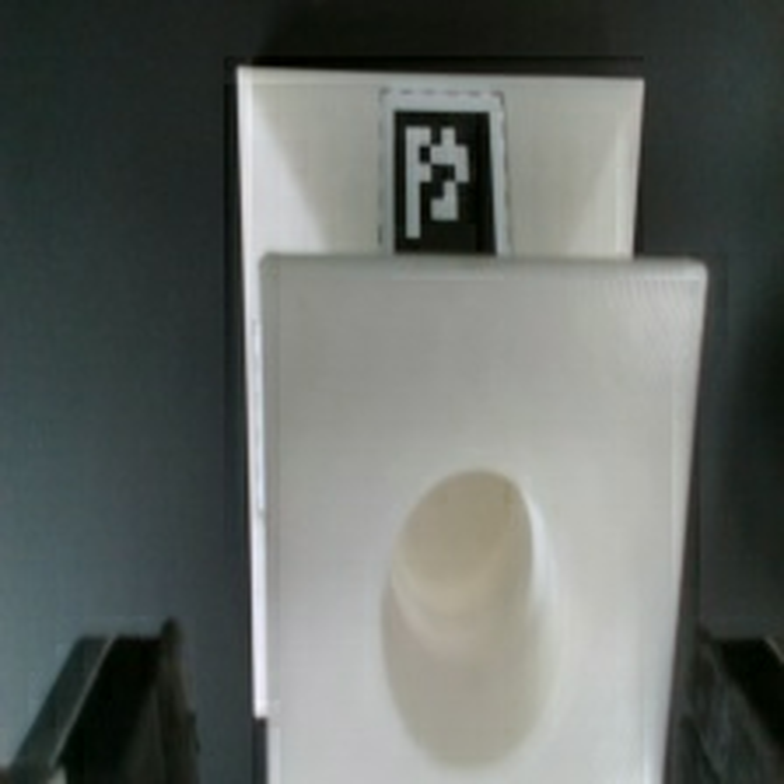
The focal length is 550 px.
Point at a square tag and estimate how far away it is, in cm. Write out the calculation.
Location: (446, 152)
Edges: (383, 173), (505, 173)
Size in pixels = 505 - 383 = 122 px
True size: about 2.7 cm
Depth = focal length * true size / size in pixels = 550 * 2.7 / 122 = 12.2 cm
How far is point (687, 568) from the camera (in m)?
0.145
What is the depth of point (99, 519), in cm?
13.9
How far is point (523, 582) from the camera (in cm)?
8.9
